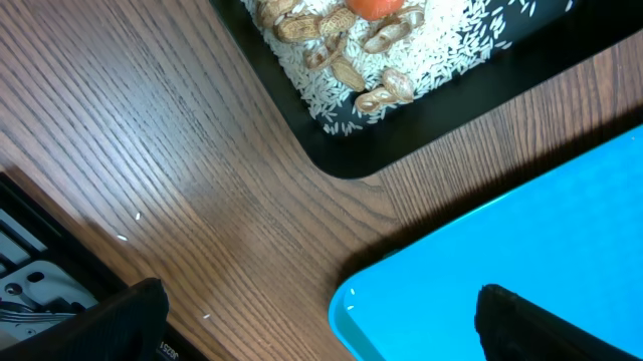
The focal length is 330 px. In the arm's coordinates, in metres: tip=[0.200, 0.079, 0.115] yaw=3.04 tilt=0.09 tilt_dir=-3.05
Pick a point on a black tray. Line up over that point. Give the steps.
Black tray: pixel (557, 41)
Spot straight below the gripper: (304, 152)
Gap right in the image ≈ 0.133 m
Gap up in the image ≈ 0.067 m
Image right, in the arm's axes = (cos(yaw), sin(yaw)) = (cos(3.04), sin(3.04)) = (-0.995, 0.101)
Image up, in the arm's axes = (-sin(yaw), cos(yaw)) = (-0.101, -0.995)
Move = gap right · image right + gap up · image up = 0.133 · (-0.995, 0.101) + 0.067 · (-0.101, -0.995) = (-0.139, -0.053) m
Goal = tip + move = (0.200, 0.079) + (-0.139, -0.053) = (0.061, 0.026) m
Length of the move = √((-0.139)² + (-0.053)²) = 0.149 m
Already lined up (within 0.02 m)? 0.149 ≥ 0.02, so no
